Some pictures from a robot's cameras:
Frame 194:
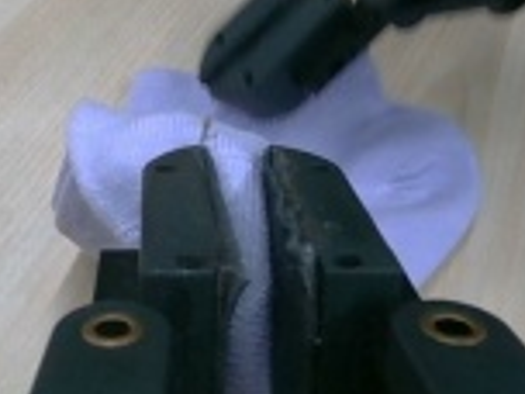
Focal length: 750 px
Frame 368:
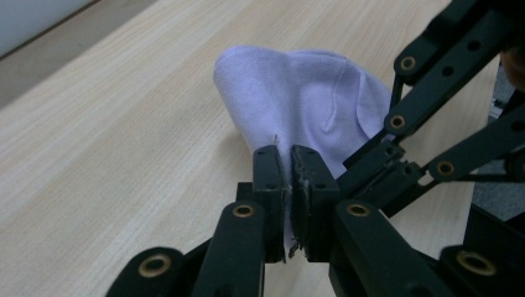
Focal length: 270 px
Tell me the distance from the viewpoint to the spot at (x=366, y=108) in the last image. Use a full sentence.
The camera sees the spot at (x=366, y=108) in the last image at a depth of 14.6 cm.
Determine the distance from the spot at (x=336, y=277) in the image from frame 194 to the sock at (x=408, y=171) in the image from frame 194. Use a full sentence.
The direct distance between the spot at (x=336, y=277) in the image from frame 194 and the sock at (x=408, y=171) in the image from frame 194 works out to 14.2 cm.
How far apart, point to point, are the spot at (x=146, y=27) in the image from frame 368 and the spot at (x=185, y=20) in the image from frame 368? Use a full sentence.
As the crow flies, the spot at (x=146, y=27) in the image from frame 368 to the spot at (x=185, y=20) in the image from frame 368 is 2.7 cm.
